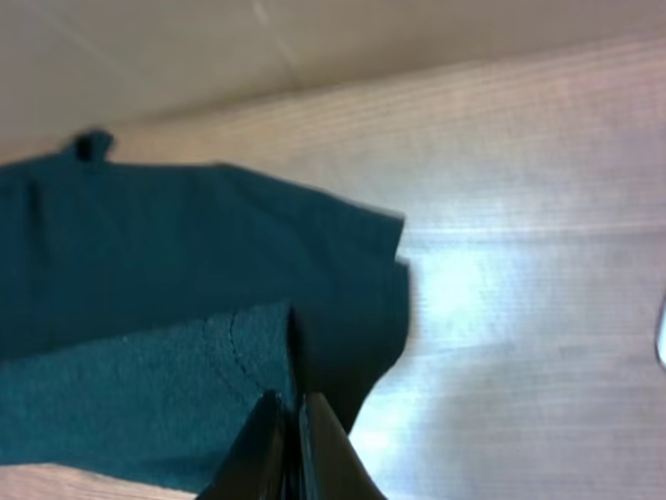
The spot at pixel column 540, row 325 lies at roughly 15 inches from the camera.
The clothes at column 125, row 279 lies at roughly 17 inches from the camera.
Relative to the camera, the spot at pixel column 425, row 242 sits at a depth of 16 inches.
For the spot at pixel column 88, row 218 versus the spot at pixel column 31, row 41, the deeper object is the spot at pixel column 88, row 218.
